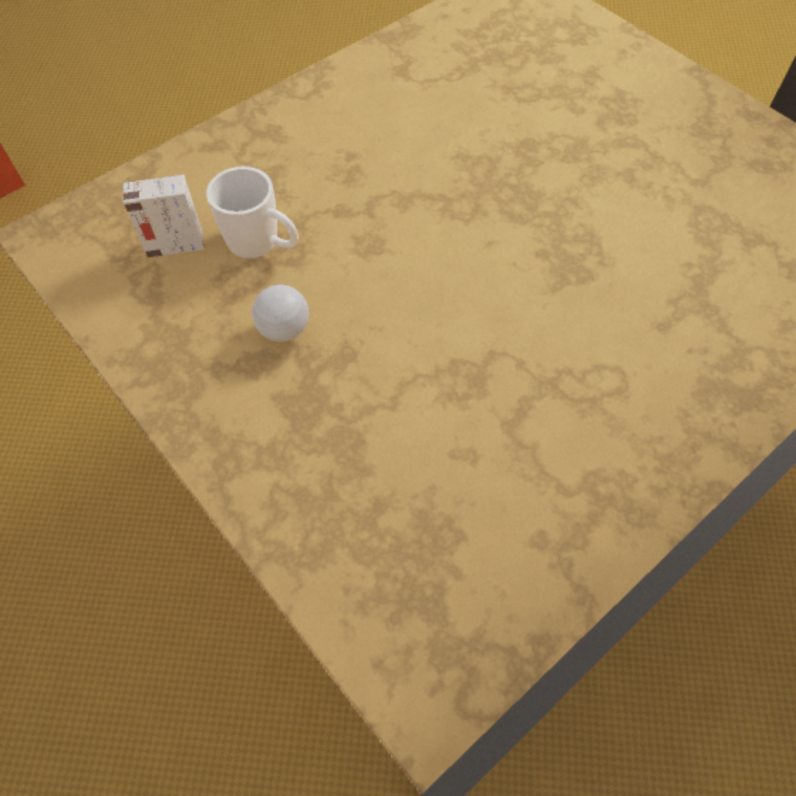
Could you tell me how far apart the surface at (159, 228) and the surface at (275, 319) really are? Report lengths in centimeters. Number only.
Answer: 21
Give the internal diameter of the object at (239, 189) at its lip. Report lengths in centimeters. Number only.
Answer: 7
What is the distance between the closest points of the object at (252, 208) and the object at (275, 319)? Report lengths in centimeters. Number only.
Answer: 7
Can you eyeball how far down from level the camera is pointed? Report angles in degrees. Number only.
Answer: 60
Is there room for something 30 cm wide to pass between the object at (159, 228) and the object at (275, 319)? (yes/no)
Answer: No
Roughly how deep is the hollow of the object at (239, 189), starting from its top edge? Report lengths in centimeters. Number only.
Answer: 8
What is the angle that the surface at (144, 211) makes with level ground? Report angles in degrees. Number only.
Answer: 90
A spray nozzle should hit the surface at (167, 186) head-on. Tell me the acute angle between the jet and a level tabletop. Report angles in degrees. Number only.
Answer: 90
